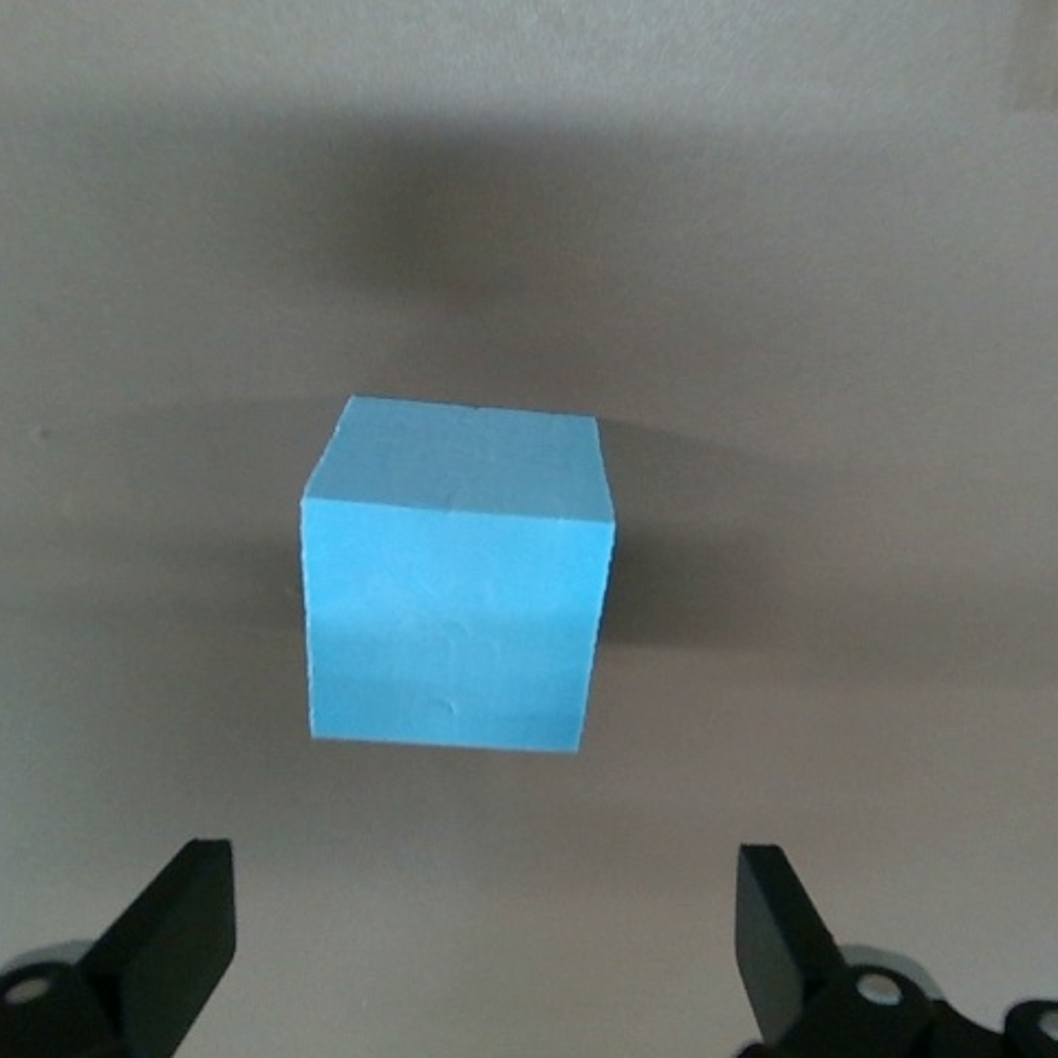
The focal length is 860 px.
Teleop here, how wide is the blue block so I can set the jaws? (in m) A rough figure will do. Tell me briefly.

Roughly 0.06 m.

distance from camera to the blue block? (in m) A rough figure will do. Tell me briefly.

The camera is 0.17 m from the blue block.

